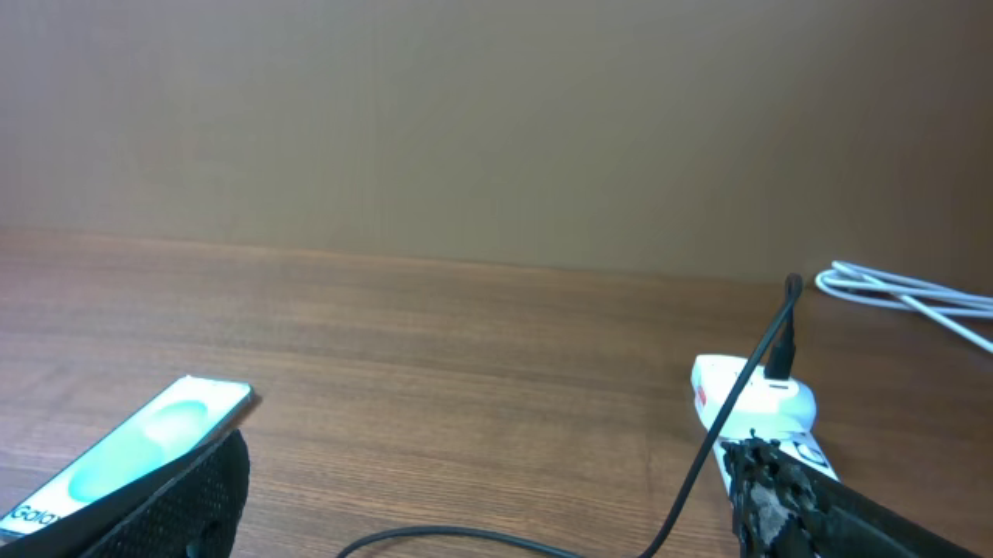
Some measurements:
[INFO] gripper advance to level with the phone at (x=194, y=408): 22.3 centimetres
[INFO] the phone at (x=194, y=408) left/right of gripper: left
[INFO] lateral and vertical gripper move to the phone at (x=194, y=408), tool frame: left: 22.1 centimetres; down: 17.1 centimetres
